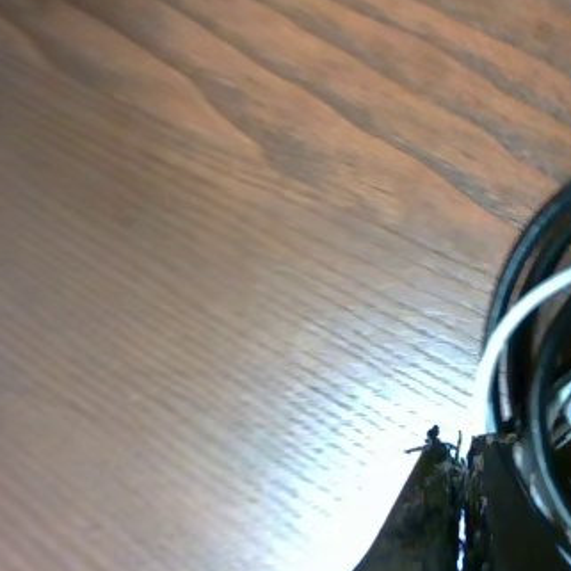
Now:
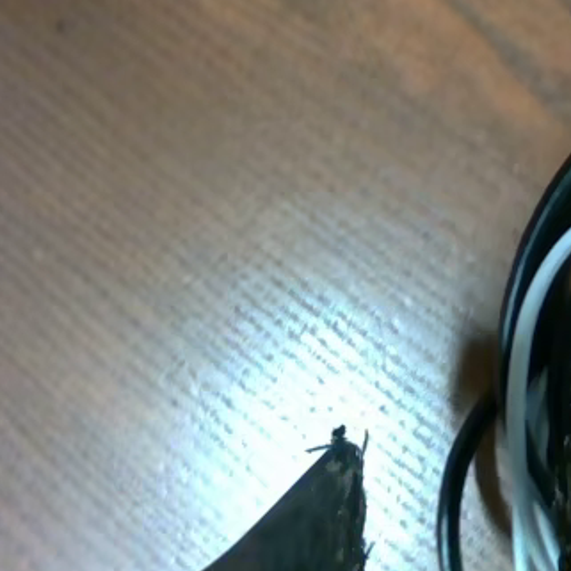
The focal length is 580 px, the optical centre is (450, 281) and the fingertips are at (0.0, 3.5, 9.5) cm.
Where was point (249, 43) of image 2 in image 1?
[262, 207]
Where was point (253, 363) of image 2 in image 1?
[307, 457]
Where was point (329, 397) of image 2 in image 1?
[372, 476]
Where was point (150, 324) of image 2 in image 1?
[223, 438]
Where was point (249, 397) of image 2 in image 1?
[309, 486]
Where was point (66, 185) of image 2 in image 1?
[147, 340]
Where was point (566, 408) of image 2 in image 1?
[551, 452]
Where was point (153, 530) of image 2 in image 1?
out of view
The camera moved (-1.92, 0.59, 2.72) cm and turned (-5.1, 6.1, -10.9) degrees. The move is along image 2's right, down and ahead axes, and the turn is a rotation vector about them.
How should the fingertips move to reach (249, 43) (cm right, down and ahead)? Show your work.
In image 1: (262, 207)
Lens distortion: small
Corrected for the turn = (262, 207) rotated by (5.1, -6.1, 10.9) degrees = (211, 107)
Shift in y = 107 - 43 = 64 px
Pixels from centre = 107 - 281 = -174 px
Depth = (focal length * move down - pixels from centre * move ahead) / shift = (580 * 0.59 - (-174) * 2.72) / 64 = (342.2 - (-473.28)) / 64 = 815.48 / 64 = 12.7 cm
Right of the camera = (x - centre x) * depth / focal length = (249 - 450) * 12.7 / 580 = -4.4 cm
Down from the camera = (y - centre y) * depth / focal length = (43 - 281) * 12.7 / 580 = -5.2 cm
Offset = (right, down, depth) - fingertips = (-4.4, -5.2, 12.7) - (0.0, 3.5, 9.5) = (-4.4, -8.7, 3.2) cm
Would closing now pinch that exact spot? no
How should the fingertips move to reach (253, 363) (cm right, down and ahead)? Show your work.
In image 1: (307, 457)
Lens distortion: small
Corrected for the turn = (307, 457) rotated by (5.1, -6.1, 10.9) degrees = (217, 371)
Shift in x = 217 - 253 = -36 px
Pixels from centre = 217 - 450 = -233 px
Depth = (focal length * move right - pixels from centre * move ahead) / shift = (580 * (-1.92) - (-233) * 2.72) / (-36) = (-1113.6 - (-633.76)) / (-36) = -479.84 / (-36) = 13.3 cm
Right of the camera = (x - centre x) * depth / focal length = (253 - 450) * 13.3 / 580 = -4.5 cm
Down from the camera = (y - centre y) * depth / focal length = (363 - 281) * 13.3 / 580 = 1.9 cm
Offset = (right, down, depth) - fingertips = (-4.5, 1.9, 13.3) - (0.0, 3.5, 9.5) = (-4.5, -1.6, 3.8) cm
Would closing now pinch that exact spot? no
